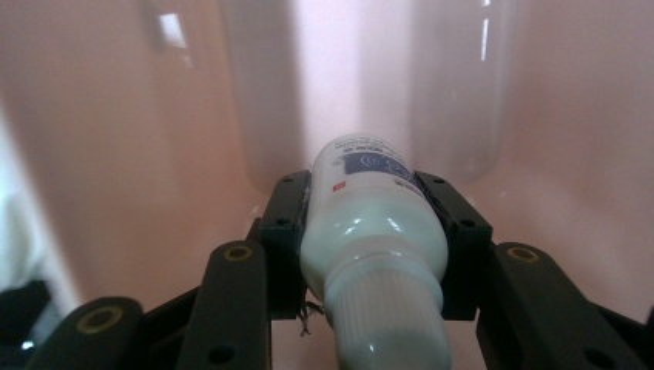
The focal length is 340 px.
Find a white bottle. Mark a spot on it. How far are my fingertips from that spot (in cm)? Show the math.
Where the fingertips would meet: pixel (353, 204), depth: about 11.2 cm
White bottle: pixel (374, 252), depth: about 6.4 cm
Ahead = object depth - fingertip depth = 6.4 - 11.2 = -4.8 cm
Right of the fingertips: about 0.0 cm
Down from the fingertips: about 0.6 cm
Total distance = sqrt(ahead^2 + right^2 + down^2) = sqrt((-4.8)^2 + 0.0^2 + 0.6^2) = 4.8 cm
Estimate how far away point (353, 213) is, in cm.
7.1
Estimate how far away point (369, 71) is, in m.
0.172
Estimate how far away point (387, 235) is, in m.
0.069
